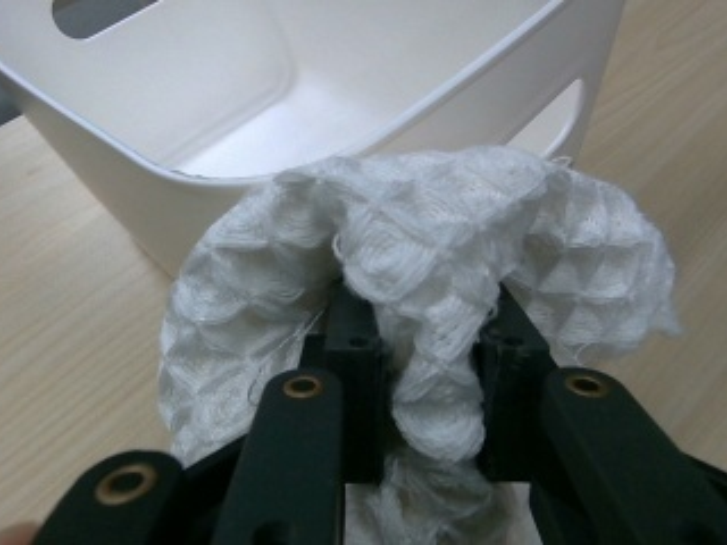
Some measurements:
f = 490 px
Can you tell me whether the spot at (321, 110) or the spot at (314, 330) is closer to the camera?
The spot at (314, 330)
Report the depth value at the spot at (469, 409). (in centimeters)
8.1 cm
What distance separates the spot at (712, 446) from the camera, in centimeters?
18.9 cm
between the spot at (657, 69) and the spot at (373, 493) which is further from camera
The spot at (657, 69)
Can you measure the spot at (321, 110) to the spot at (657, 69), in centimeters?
23.0 cm
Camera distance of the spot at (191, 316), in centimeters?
9.7 cm
